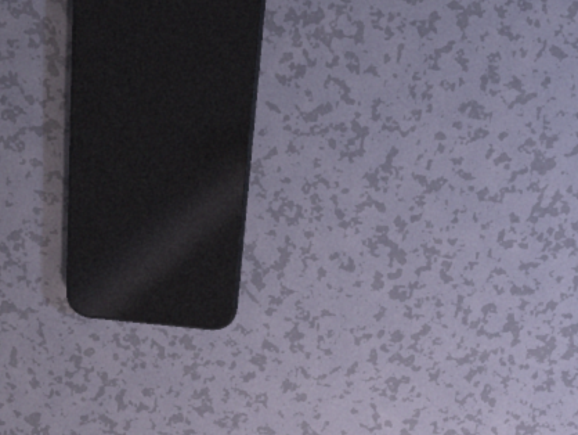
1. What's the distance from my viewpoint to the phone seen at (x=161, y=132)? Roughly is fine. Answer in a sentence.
The camera sees the phone seen at (x=161, y=132) at a depth of 30 cm.
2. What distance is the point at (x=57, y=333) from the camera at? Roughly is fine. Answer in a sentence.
The camera sees the point at (x=57, y=333) at a depth of 33 cm.
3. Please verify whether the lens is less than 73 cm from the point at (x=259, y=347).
yes
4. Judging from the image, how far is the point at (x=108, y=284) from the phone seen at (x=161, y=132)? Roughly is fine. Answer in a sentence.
The phone seen at (x=161, y=132) lies at a distance from the point at (x=108, y=284) of about 7 cm.
